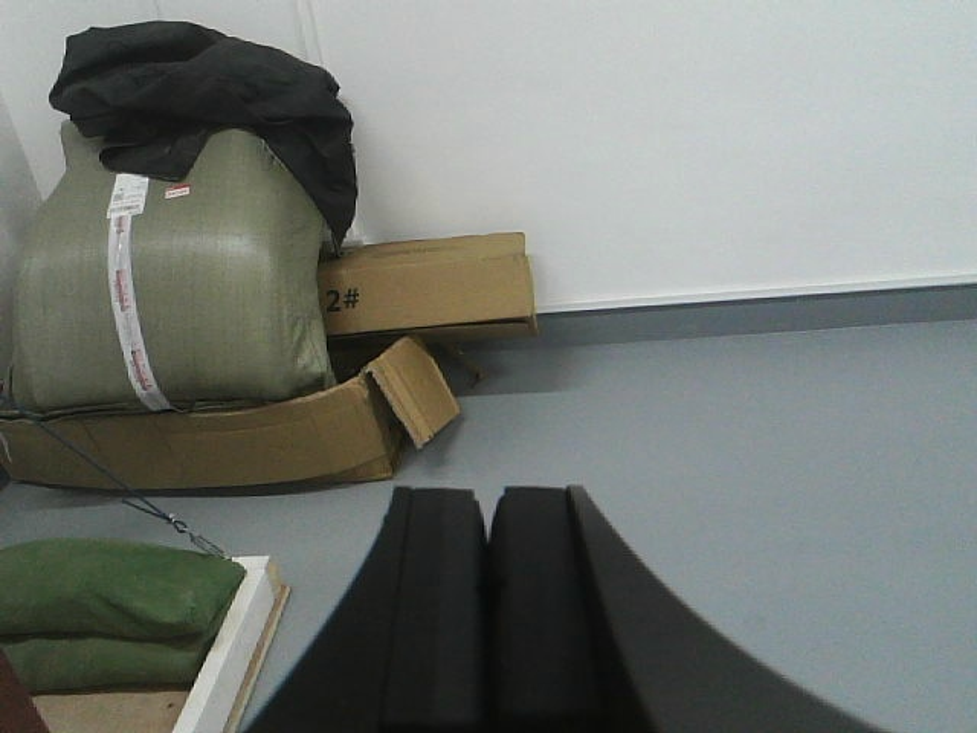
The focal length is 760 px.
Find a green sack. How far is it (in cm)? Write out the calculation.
Position in the image: (66, 587)
Edges: (119, 636), (122, 541)
Size in the image = sqrt((122 - 119)**2 + (636 - 541)**2) = 95 px
True size ~ 15.6 cm
Distance = focal length * true size / size in the image = 760 * 15.6 / 95 = 124.8 cm
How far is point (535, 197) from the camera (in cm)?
189.6
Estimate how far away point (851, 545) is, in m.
1.33
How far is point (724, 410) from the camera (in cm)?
173.3
